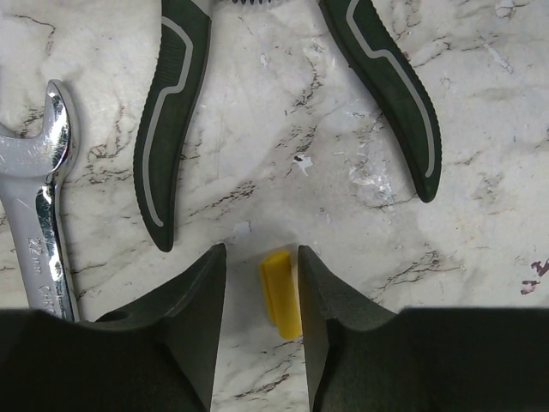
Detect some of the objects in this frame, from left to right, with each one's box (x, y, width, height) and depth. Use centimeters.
silver metal wrench: [0, 80, 80, 242], 13.1 cm
dark green handled pliers: [134, 0, 308, 251], 12.1 cm
yellow plastic piece: [260, 251, 42, 89], 14.9 cm

